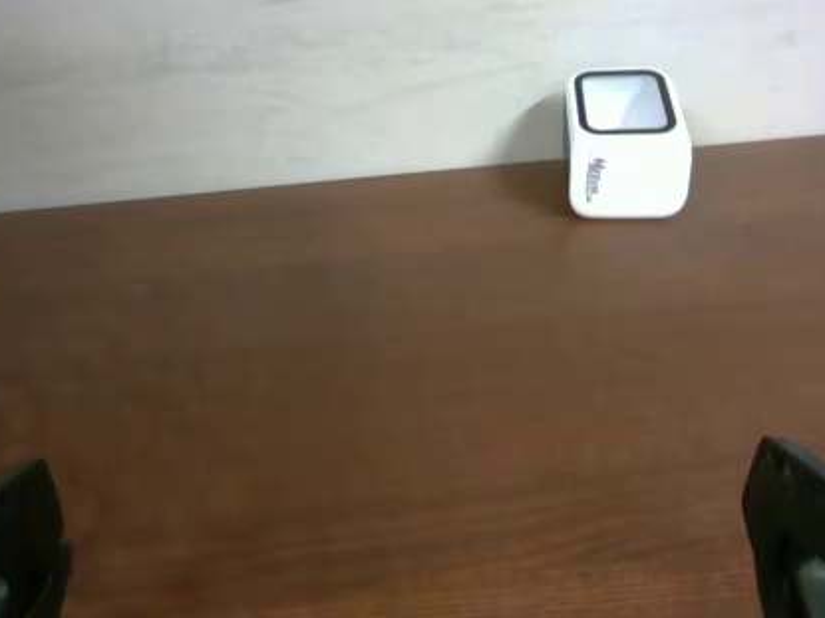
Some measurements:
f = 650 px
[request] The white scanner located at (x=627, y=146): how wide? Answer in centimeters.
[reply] 9.3 cm
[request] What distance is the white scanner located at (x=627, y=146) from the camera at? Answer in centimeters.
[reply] 49.4 cm
